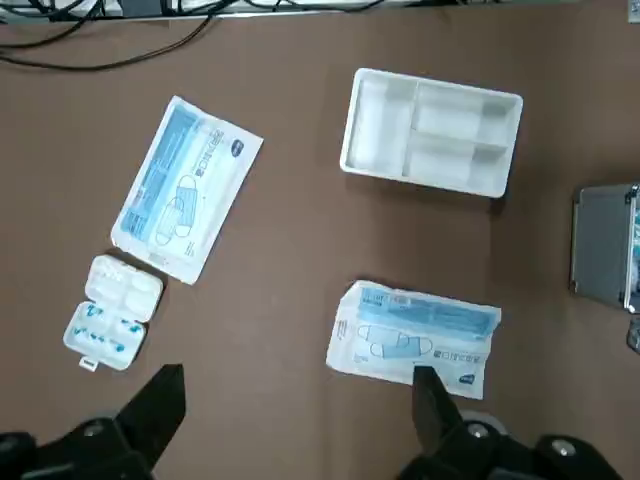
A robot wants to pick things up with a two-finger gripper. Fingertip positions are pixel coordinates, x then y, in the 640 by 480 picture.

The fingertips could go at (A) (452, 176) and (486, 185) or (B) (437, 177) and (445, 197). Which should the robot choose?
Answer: B

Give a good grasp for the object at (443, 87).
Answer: [[439, 152], [445, 121]]

